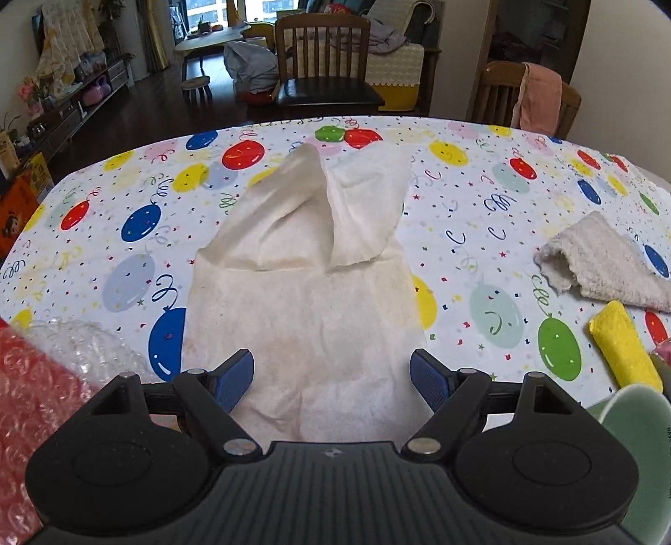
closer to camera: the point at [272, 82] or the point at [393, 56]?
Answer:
The point at [393, 56].
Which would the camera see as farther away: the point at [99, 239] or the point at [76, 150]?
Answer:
The point at [76, 150].
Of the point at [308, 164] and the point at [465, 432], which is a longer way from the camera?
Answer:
The point at [308, 164].
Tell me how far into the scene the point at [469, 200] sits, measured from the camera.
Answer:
About 254 mm.
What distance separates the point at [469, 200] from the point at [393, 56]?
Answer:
About 1502 mm.
